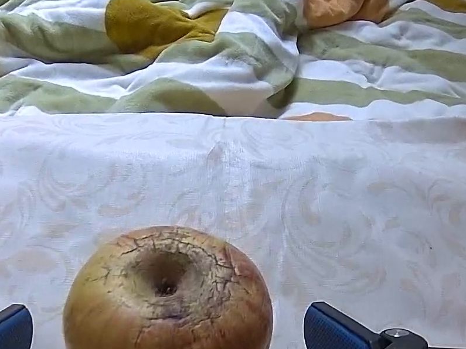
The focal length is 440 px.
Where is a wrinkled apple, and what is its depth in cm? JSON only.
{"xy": [167, 321], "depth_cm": 12.2}
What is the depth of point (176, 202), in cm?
21.5
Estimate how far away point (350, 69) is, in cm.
58.2
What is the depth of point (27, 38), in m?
0.567
